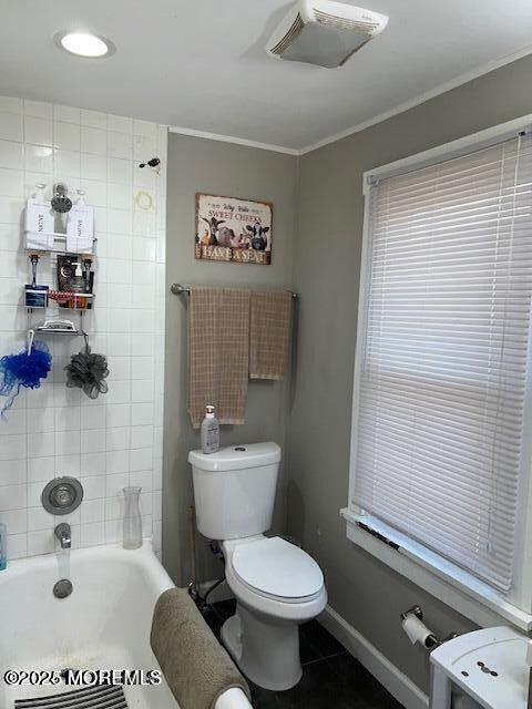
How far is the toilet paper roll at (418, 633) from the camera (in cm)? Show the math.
Edges: (403, 616), (430, 647)
Real size ≈ 14.5 cm
Apparent size = sqrt((430 - 403)^2 + (647 - 616)^2) = 41 px
Focal length ≈ 510 px
Depth = focal length * real size / apparent size = 510 * 14.5 / 41 = 180.4 cm
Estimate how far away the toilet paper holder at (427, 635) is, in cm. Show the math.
Edges: (401, 613), (442, 643)
Real size ≈ 17.3 cm
Apparent size = sqrt((442 - 401)^2 + (643 - 613)^2) = 51 px
Depth = focal length * real size / apparent size = 510 * 17.3 / 51 = 173.0 cm
